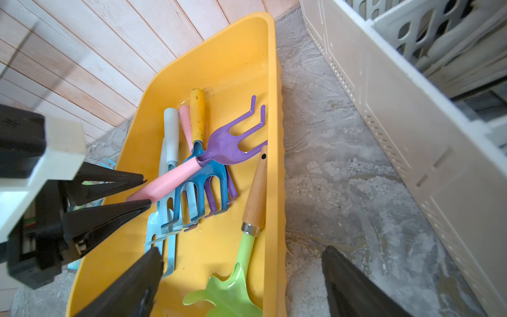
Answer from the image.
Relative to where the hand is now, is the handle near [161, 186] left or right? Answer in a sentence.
It's left for the handle near [161, 186].
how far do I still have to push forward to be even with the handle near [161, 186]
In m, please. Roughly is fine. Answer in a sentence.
I'd say 0.11 metres.
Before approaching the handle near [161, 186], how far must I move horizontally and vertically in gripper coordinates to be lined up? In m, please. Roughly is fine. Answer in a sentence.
The gripper should go 0.10 metres to the left and 0.04 metres down.
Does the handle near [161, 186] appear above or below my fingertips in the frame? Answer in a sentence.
The handle near [161, 186] appears above the fingertips in the frame.
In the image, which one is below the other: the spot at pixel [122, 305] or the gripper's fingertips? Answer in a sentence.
In the image, the spot at pixel [122, 305] is below the gripper's fingertips.
